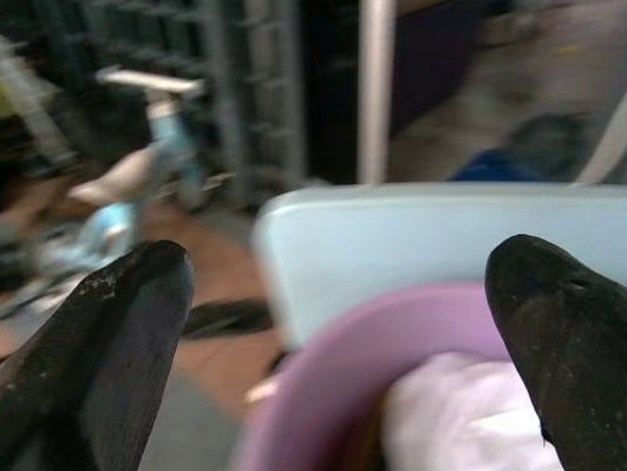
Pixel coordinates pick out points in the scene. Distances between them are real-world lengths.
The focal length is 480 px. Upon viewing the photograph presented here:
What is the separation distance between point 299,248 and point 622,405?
388 millimetres

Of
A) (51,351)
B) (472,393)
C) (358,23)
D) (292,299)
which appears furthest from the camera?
(358,23)

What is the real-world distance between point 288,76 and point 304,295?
30.61 inches

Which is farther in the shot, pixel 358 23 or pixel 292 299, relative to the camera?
pixel 358 23

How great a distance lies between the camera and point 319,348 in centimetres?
37.7

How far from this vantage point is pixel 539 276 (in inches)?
3.33

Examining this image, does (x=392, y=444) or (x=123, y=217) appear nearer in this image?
(x=392, y=444)

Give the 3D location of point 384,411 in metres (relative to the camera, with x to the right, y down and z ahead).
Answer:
(0.064, 0.159, 0.433)

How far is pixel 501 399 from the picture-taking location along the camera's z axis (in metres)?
0.378

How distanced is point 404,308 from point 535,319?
0.327 meters

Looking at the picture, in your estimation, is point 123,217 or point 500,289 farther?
point 123,217

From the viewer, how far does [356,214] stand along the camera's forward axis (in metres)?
0.425

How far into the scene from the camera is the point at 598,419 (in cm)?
6.8

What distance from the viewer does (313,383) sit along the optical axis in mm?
372

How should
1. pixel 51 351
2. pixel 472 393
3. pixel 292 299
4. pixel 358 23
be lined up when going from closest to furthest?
1. pixel 51 351
2. pixel 472 393
3. pixel 292 299
4. pixel 358 23

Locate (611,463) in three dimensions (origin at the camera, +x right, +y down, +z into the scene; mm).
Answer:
(41, 31, 65)

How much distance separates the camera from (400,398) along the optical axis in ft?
1.399

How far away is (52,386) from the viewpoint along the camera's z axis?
0.058m

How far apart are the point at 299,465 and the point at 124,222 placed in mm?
989

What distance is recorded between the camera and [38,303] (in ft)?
4.015

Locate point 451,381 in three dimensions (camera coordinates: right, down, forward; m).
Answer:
(0.120, 0.127, 0.415)

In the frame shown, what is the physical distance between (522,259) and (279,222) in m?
0.352
